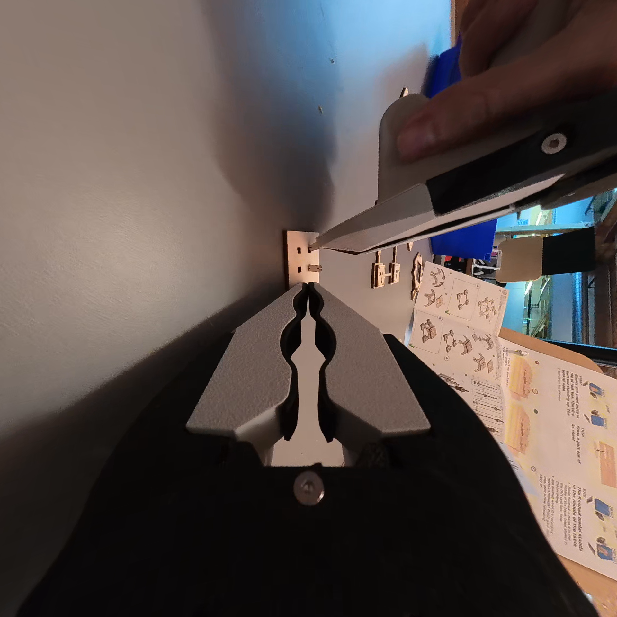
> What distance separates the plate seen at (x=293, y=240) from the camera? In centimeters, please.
roughly 14.3 cm
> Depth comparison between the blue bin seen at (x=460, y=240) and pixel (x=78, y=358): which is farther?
the blue bin seen at (x=460, y=240)
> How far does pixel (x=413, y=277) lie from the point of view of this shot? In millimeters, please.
roughly 409 mm
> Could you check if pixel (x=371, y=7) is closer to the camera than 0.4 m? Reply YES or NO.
YES
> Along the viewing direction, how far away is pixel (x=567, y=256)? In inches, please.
roughly 61.0 in
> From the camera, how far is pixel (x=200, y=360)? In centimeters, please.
roughly 8.3 cm
